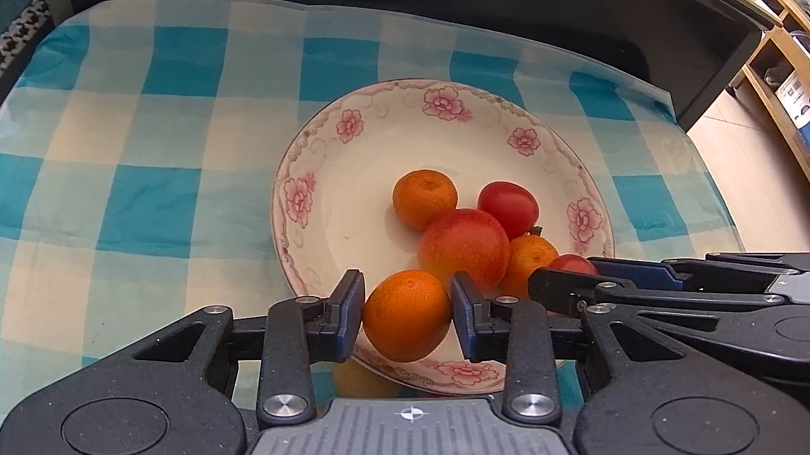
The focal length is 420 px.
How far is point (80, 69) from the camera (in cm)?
22.3
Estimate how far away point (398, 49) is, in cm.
30.1
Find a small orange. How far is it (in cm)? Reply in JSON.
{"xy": [407, 313], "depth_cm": 13.2}
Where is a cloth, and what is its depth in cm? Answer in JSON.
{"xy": [117, 186], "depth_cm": 19.9}
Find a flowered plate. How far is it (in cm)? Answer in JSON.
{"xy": [335, 221], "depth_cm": 21.7}
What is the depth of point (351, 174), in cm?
23.4
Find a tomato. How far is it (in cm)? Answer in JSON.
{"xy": [511, 203], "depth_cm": 22.0}
